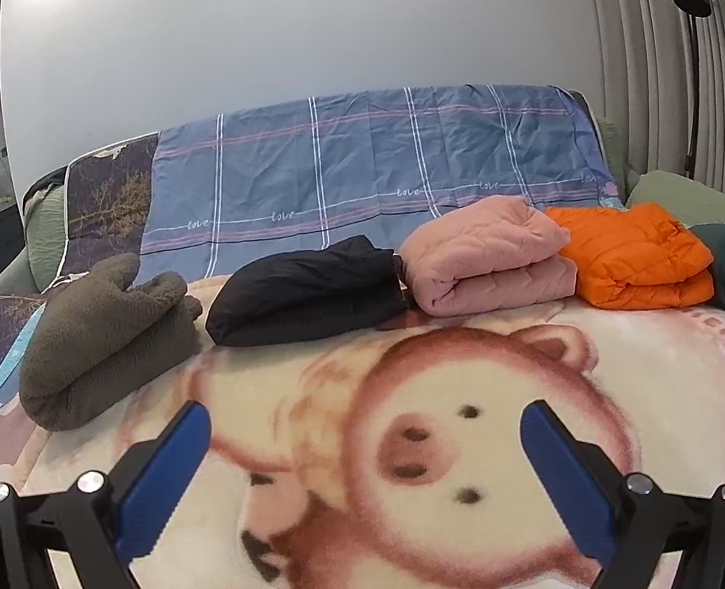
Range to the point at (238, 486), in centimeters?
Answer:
27.5 cm.
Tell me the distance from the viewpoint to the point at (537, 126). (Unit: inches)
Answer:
43.3 in.
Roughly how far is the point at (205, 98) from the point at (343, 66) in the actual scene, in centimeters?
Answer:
51.8 cm.
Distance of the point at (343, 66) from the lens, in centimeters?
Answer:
119.0 cm.
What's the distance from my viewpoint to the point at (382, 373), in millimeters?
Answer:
390 mm.
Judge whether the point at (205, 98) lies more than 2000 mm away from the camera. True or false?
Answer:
False.
